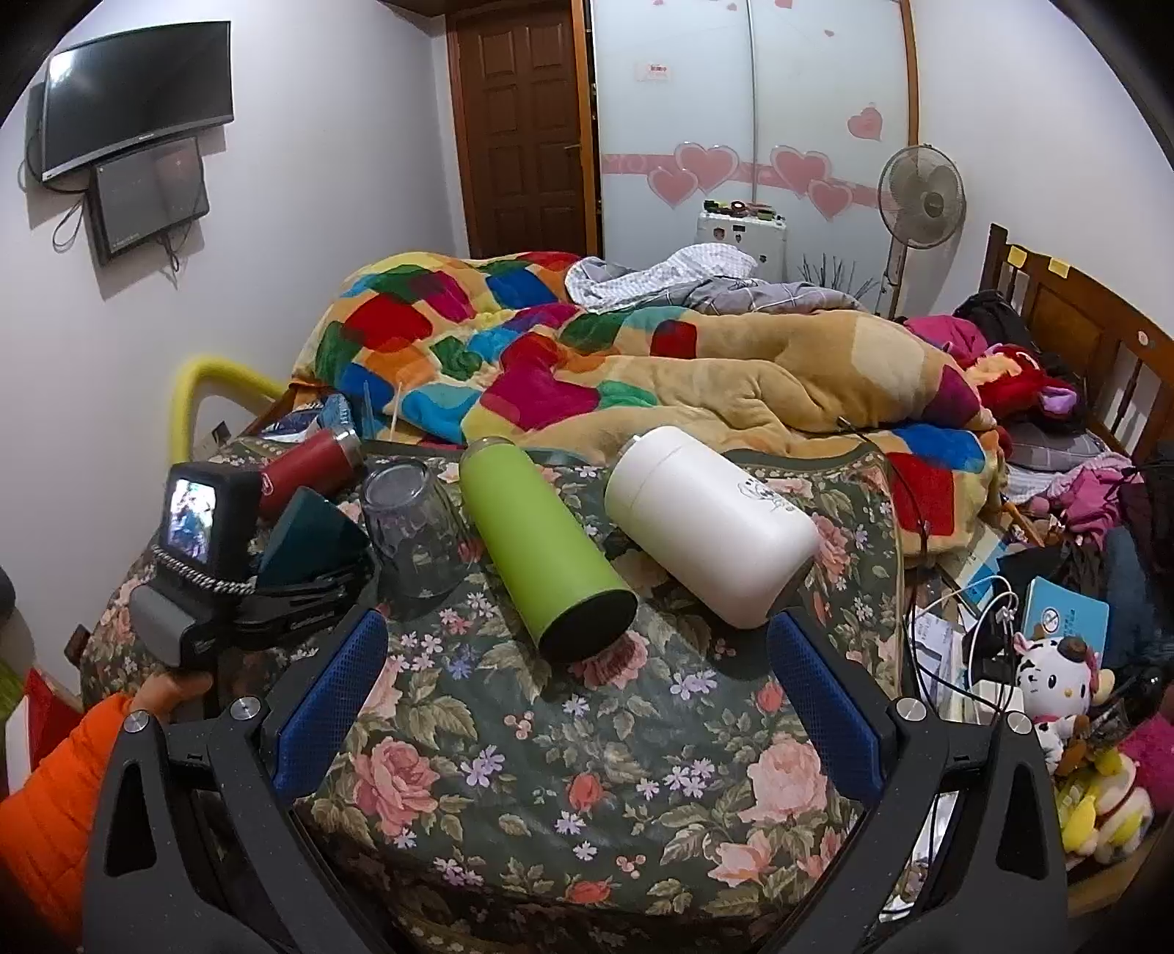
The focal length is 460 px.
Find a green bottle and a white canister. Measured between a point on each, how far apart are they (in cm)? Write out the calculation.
Green bottle: at (564, 588), depth ≈ 24.1 cm
White canister: at (731, 538), depth ≈ 23.9 cm
Difference in the image plane ≈ 9.6 cm
Depth difference = 24.1 − 23.9 = 0.2 cm
Total distance = √(difference in the image plane² + depth difference²) = √(9.6² + 0.2²) = 9.6 cm
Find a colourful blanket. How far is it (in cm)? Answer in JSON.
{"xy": [486, 349], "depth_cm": 82.8}
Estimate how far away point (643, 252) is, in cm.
191.7
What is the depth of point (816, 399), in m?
0.568
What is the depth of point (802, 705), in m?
0.090
